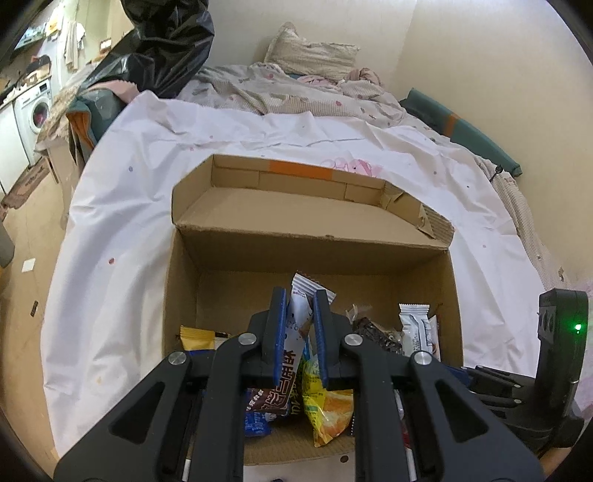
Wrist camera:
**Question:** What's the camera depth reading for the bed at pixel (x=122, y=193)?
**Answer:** 29.0cm

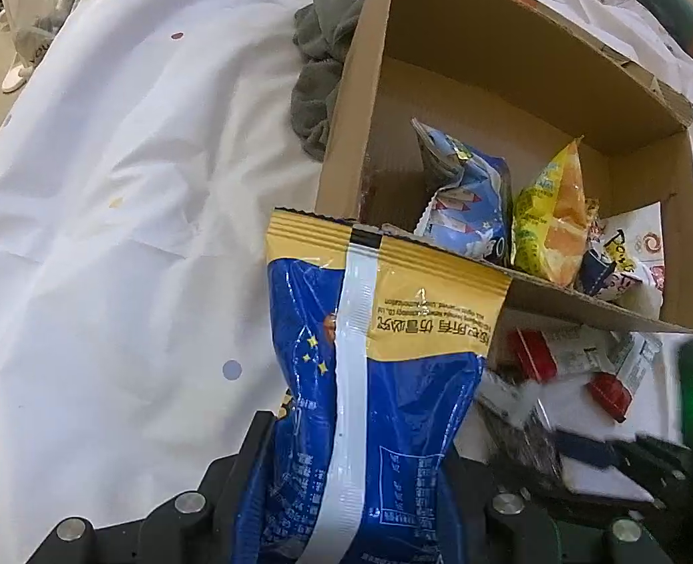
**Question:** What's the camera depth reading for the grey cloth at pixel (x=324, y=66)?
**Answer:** 29.3cm

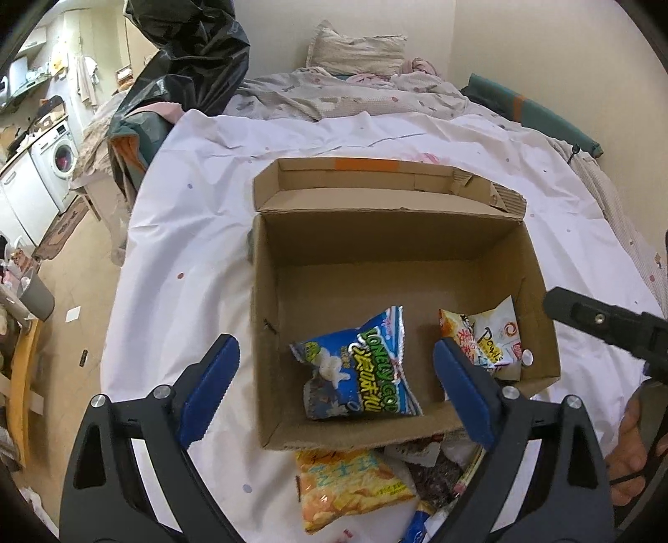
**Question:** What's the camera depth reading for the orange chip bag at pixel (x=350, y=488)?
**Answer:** 14.1cm

